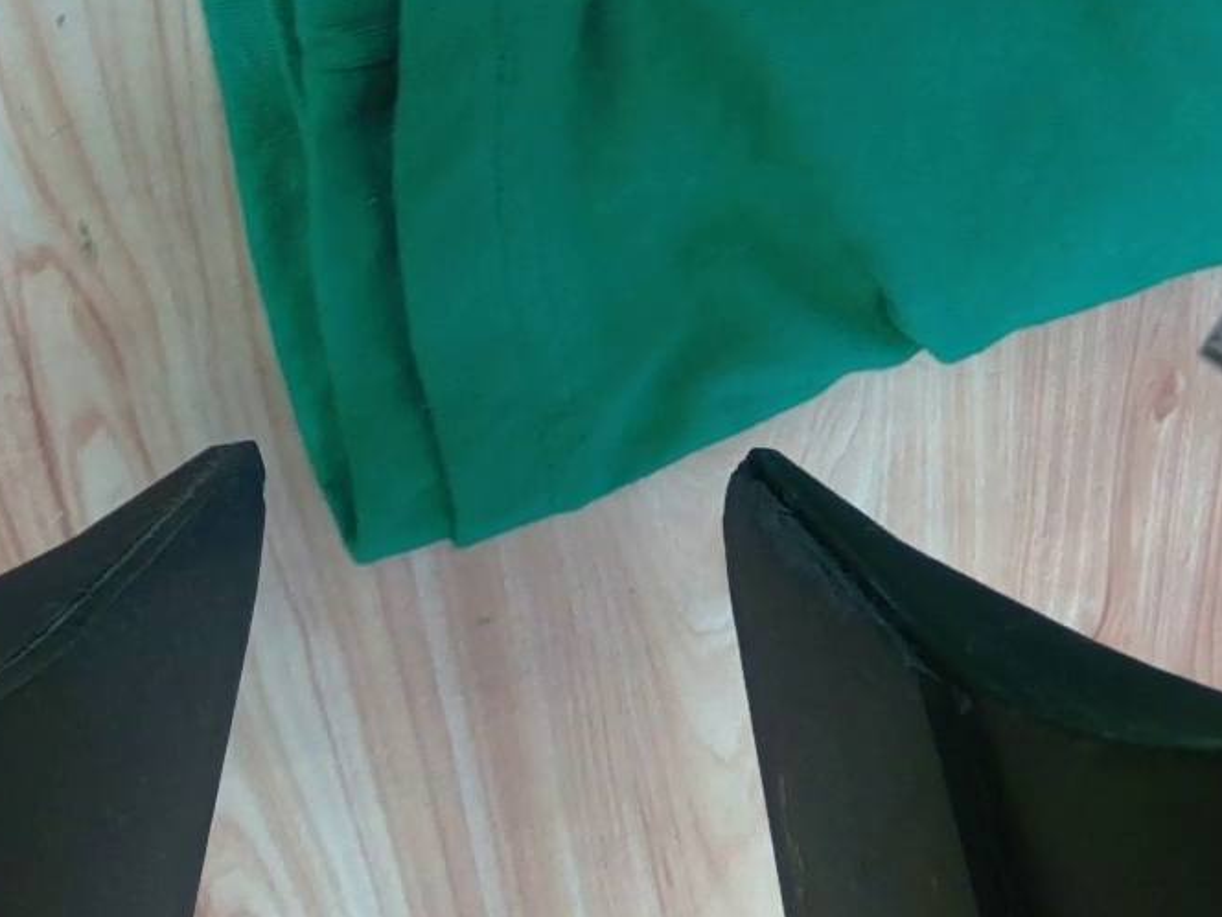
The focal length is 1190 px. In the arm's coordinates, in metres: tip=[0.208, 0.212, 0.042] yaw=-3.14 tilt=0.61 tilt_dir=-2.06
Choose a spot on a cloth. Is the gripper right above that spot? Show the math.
Cloth: pixel (819, 21)
Going straight down, the gripper lands at: (432, 404)
Offset right in the image ≈ 0.059 m
Offset up in the image ≈ 0.051 m
Image right, in the arm's axes = (cos(yaw), sin(yaw)) = (cos(-3.14), sin(-3.14)) = (-1.000, -0.002)
Image up, in the arm's axes = (-sin(yaw), cos(yaw)) = (0.002, -1.000)
Move = offset right × image right + offset up × image up = 0.059 × (-1.000, -0.002) + 0.051 × (0.002, -1.000) = (-0.059, -0.051) m
Goal = tip + move = (0.208, 0.212) + (-0.059, -0.051) = (0.149, 0.161) m
Distance to move = √((-0.059)² + (-0.051)²) = 0.078 m
Lined up (within 0.02 m)? 0.078 ≥ 0.02, so no
